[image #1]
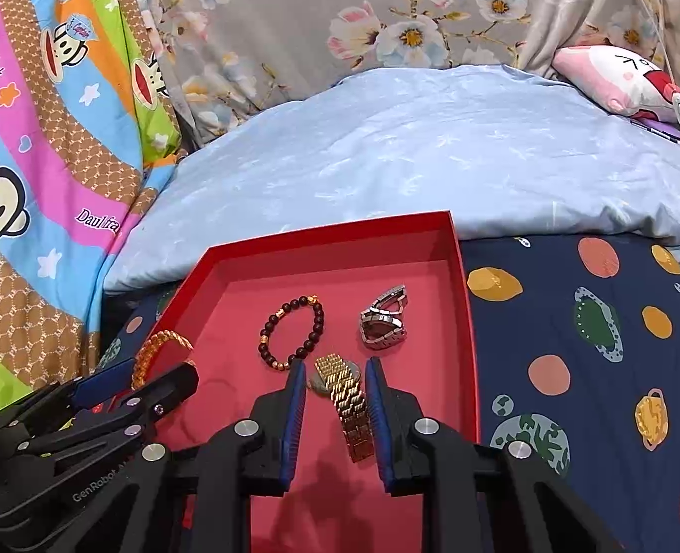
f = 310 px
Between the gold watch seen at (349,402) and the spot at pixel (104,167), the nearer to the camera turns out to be the gold watch seen at (349,402).
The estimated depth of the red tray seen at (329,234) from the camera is 27 cm.
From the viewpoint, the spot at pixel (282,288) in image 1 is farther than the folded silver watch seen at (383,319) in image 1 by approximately 9 cm.
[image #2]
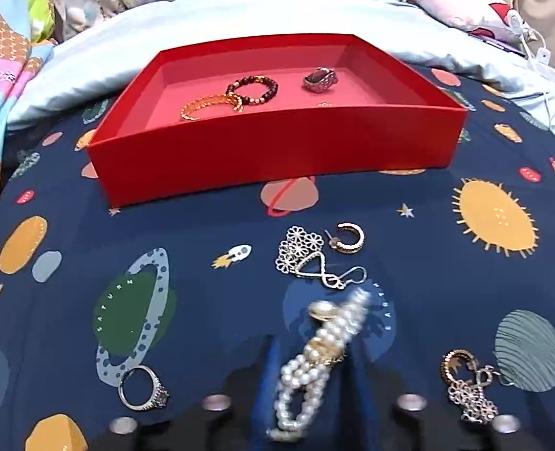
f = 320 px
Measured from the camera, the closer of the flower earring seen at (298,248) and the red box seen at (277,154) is the flower earring.
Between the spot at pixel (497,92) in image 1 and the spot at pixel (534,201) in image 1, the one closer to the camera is the spot at pixel (534,201) in image 1.
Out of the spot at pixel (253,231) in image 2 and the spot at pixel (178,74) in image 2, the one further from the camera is the spot at pixel (178,74) in image 2.
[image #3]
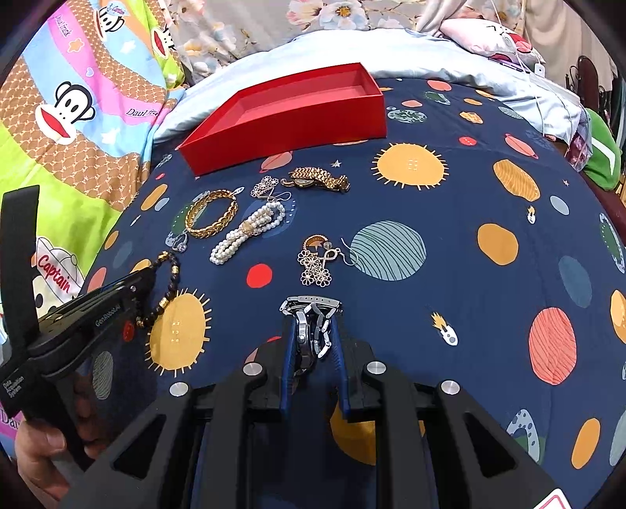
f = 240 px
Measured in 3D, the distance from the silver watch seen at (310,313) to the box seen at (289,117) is 19 cm.
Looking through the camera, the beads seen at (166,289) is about 18 cm away.
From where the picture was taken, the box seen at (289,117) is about 21 cm away.
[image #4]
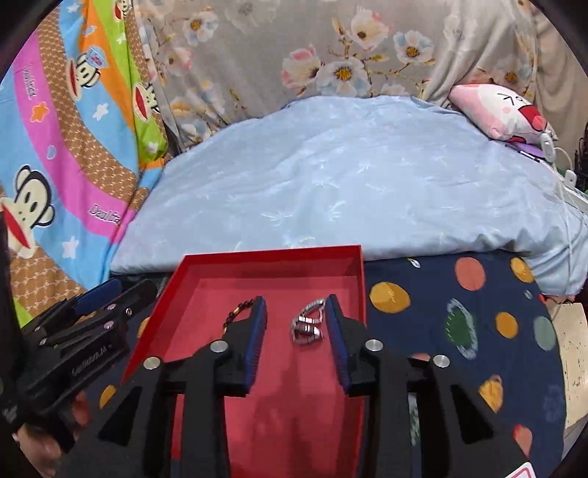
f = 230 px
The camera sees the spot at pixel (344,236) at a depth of 28 cm.
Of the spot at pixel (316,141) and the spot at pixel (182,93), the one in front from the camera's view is the spot at pixel (316,141).
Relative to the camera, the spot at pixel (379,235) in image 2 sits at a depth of 17 cm.
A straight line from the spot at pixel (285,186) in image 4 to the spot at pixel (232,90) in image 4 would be 74 cm long.
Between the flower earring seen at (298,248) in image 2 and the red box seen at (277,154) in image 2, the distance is 6 cm.
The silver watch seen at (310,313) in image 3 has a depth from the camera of 13 cm.
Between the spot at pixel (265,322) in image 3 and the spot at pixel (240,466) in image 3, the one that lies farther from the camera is the spot at pixel (265,322) in image 3.
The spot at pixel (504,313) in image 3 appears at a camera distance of 11 cm.
